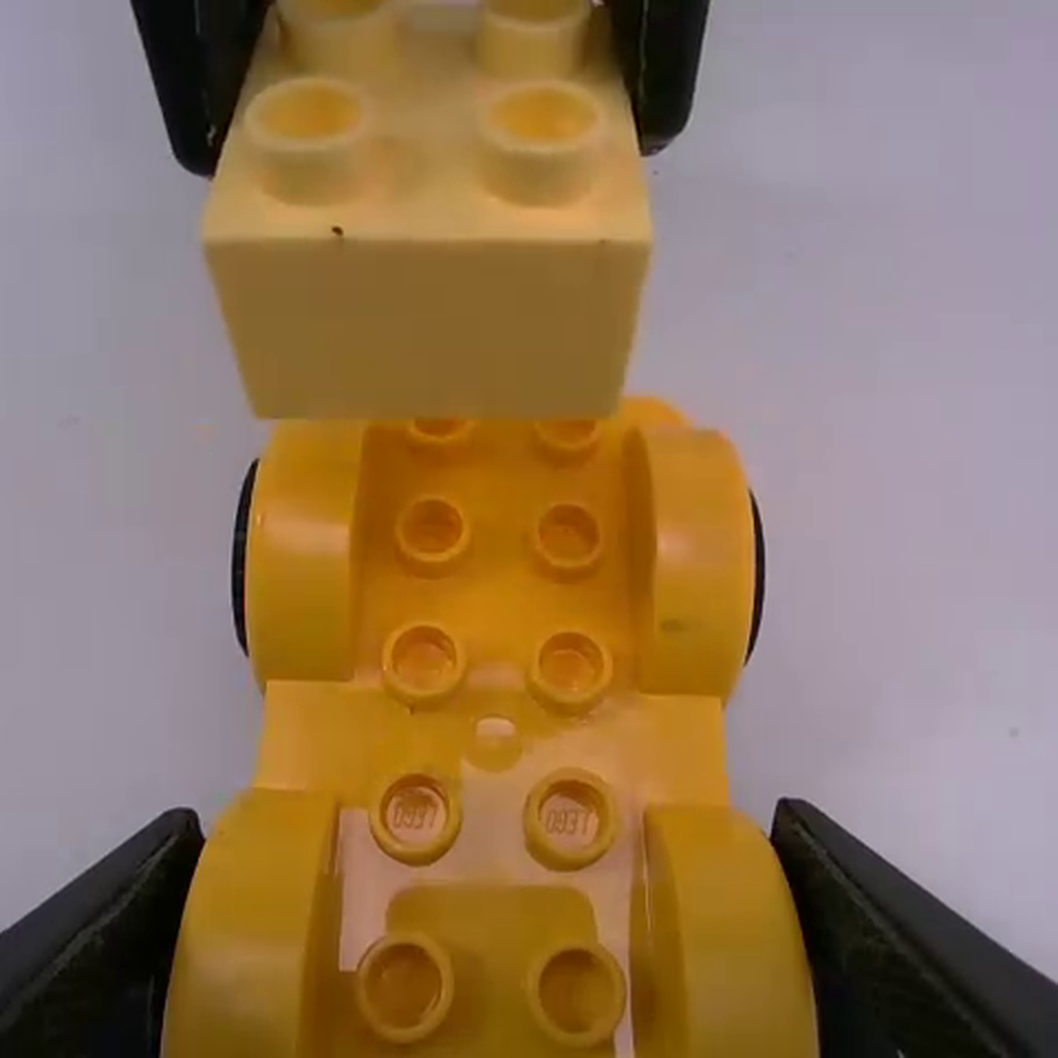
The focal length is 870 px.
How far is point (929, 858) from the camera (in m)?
0.113
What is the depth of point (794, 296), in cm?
15.8
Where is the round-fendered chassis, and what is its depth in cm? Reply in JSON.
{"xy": [300, 746], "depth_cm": 9.2}
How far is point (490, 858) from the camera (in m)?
0.087
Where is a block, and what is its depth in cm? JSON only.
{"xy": [424, 320], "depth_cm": 6.8}
